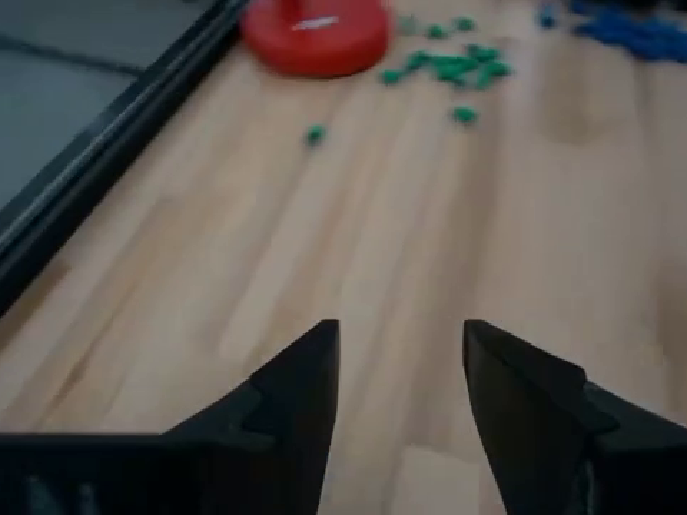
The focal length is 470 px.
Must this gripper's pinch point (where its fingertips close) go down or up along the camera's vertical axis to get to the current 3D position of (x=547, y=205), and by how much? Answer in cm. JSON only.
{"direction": "up", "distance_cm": 5.8}

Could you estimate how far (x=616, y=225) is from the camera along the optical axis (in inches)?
12.58

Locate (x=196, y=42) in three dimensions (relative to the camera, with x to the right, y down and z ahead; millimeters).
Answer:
(-137, -202, 441)

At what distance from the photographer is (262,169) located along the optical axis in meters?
0.362

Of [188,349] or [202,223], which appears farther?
[202,223]

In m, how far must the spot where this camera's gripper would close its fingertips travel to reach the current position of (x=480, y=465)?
0.158

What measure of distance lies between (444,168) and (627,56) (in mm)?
258

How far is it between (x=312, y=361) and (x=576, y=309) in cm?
25.1

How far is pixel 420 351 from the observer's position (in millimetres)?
269

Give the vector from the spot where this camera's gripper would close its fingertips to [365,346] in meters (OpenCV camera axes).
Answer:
(-0.003, 0.032, 0.162)

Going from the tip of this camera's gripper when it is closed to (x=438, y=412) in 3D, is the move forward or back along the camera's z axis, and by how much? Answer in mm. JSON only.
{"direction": "forward", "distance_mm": 139}

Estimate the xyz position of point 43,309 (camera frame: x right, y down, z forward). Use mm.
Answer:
(-183, 32, 292)

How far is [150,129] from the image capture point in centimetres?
38.3

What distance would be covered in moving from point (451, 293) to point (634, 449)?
24.4 cm

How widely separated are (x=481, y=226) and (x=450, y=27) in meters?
0.270

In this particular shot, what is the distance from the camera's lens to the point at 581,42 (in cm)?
46.3

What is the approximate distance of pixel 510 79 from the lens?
1.399ft

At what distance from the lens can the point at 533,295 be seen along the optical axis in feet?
0.946

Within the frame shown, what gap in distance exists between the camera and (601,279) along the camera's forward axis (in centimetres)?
29.4

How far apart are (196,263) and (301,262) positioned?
0.225ft

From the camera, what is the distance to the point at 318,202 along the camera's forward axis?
340mm

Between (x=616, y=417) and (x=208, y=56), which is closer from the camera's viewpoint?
(x=616, y=417)

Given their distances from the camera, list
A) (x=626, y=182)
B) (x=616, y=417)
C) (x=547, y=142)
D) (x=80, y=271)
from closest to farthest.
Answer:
(x=616, y=417), (x=80, y=271), (x=626, y=182), (x=547, y=142)

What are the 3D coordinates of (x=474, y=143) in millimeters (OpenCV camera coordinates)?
(107, -93, 374)

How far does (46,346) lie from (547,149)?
14.88 inches

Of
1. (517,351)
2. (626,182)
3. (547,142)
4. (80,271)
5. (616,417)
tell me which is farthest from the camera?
(547,142)

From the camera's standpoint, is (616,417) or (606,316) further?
(606,316)
